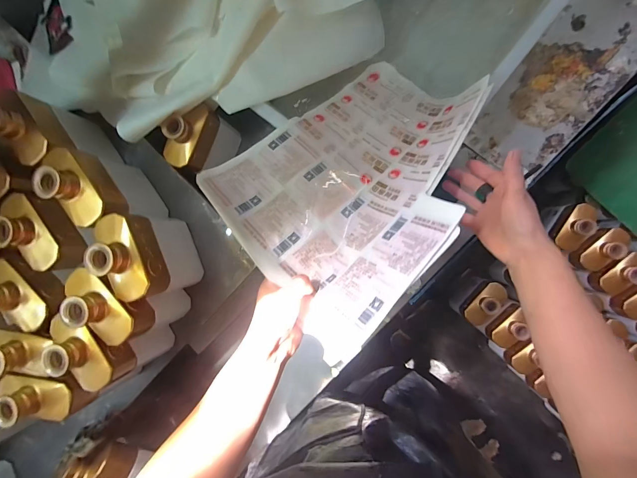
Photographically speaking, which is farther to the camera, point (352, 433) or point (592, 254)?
point (592, 254)

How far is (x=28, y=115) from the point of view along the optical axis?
395mm

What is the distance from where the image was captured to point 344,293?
0.338m

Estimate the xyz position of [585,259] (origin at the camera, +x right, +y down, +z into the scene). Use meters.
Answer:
(0.630, 0.048, 0.716)

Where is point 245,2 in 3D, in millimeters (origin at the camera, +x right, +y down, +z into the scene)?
(-99, -321, 413)

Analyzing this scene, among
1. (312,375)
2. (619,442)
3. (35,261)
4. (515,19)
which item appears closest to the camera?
(619,442)

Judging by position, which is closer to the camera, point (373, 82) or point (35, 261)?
point (35, 261)

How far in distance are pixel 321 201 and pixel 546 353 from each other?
30.7 cm

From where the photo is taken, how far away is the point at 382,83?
51.8 centimetres

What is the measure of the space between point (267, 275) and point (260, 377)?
0.110 meters

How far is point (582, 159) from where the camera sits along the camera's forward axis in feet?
2.846

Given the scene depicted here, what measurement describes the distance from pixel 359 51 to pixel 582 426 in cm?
55.2

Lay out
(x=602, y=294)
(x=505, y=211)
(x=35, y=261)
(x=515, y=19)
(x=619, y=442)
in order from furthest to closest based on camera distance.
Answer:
(x=602, y=294) > (x=515, y=19) > (x=35, y=261) > (x=505, y=211) > (x=619, y=442)

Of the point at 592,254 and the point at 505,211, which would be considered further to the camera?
the point at 592,254

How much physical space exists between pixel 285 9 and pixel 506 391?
3.361 feet

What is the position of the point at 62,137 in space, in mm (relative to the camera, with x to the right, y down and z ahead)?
(-352, -139, 418)

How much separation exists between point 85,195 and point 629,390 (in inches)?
24.04

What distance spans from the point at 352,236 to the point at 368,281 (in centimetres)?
8.3

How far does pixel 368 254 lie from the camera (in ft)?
1.199

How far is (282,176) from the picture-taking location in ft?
1.402

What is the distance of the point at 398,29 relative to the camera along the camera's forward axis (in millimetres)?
544

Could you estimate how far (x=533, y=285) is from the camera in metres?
0.330

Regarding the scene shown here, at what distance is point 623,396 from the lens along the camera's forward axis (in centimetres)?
26.4
